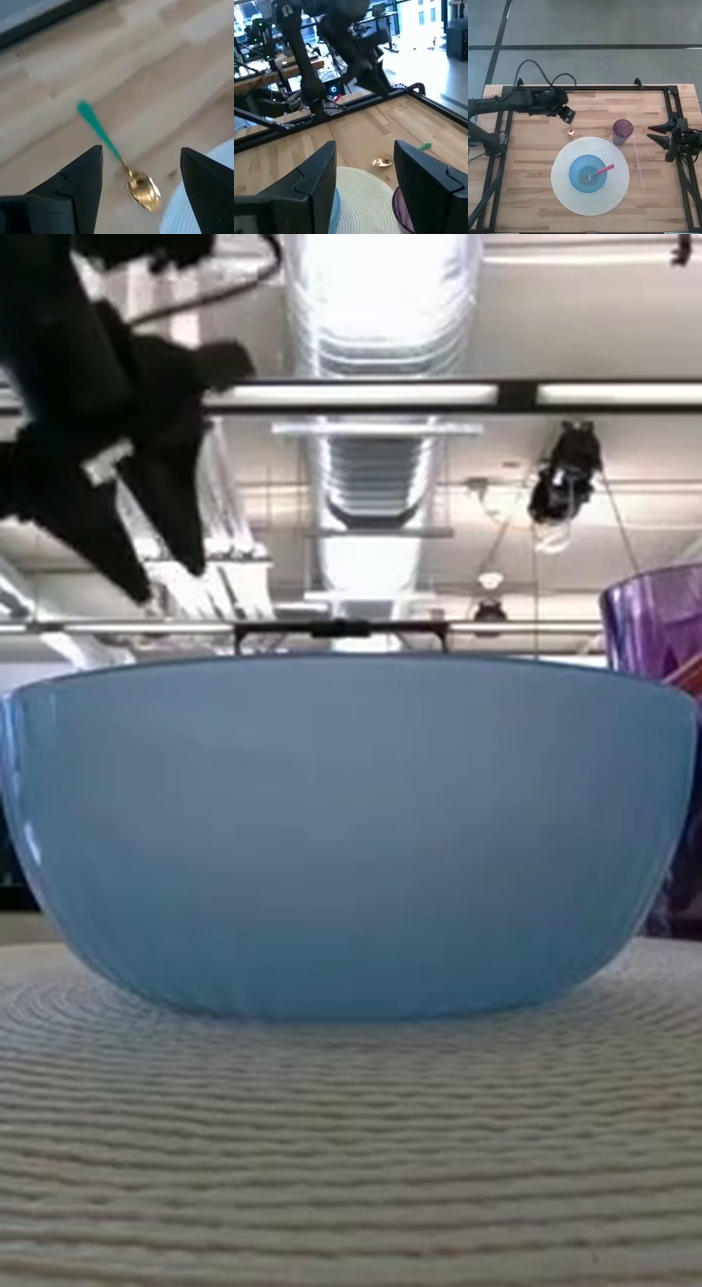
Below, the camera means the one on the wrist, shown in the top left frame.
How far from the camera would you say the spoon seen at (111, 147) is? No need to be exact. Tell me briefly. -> About 29 cm from the camera.
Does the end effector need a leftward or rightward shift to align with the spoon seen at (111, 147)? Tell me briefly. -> Going by the photo, left.
